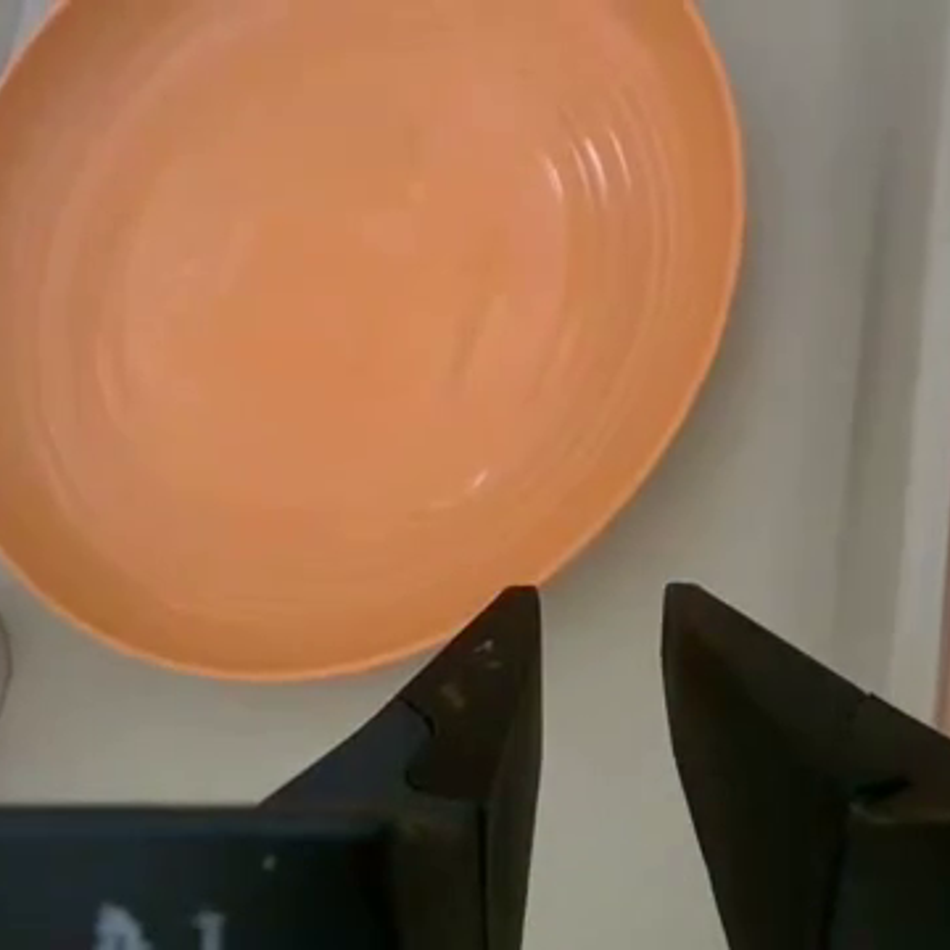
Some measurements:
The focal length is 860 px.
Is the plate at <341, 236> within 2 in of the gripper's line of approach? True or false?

false

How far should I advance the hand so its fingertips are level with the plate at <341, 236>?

Estimated 18.7 cm.

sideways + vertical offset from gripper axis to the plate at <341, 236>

Move 6.8 cm left and 3.7 cm up.

